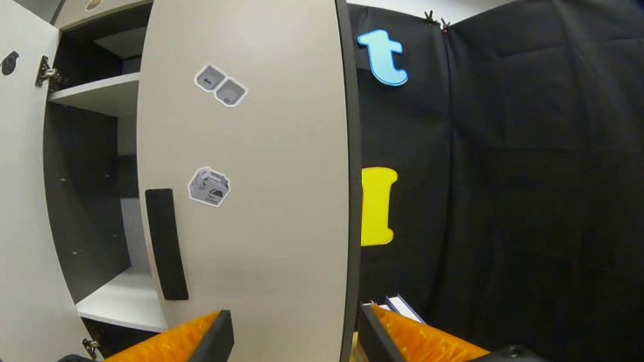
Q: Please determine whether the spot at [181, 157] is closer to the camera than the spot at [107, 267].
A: Yes
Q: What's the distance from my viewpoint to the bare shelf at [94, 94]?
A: I'd say 0.325 metres.
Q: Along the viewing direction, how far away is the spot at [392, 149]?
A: It's roughly 1.055 metres from the lens.
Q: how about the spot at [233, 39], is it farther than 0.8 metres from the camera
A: No
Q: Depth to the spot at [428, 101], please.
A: Its depth is about 1.085 metres.
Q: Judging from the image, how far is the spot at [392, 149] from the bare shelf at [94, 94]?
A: Around 0.972 metres.
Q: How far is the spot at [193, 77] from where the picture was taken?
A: Its depth is about 0.299 metres.
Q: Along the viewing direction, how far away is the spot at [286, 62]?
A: Roughly 0.323 metres from the viewpoint.
